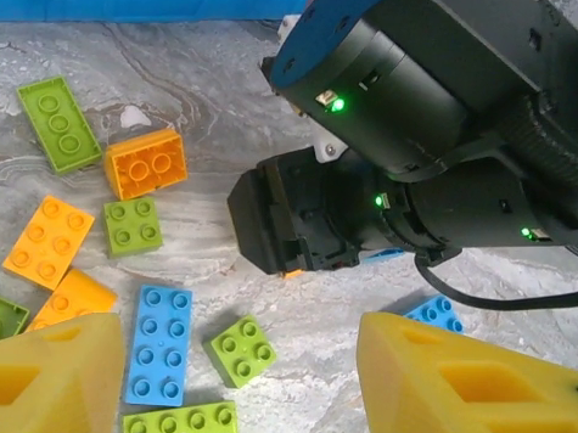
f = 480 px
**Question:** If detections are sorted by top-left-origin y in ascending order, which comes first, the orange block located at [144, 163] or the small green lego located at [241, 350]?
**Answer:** The orange block

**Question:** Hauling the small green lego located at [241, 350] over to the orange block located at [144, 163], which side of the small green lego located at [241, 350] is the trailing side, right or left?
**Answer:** Right

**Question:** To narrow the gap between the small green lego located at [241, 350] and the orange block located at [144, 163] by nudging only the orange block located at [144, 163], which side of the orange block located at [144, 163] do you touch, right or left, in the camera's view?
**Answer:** Left

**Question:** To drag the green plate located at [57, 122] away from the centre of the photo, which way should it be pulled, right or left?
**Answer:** Left

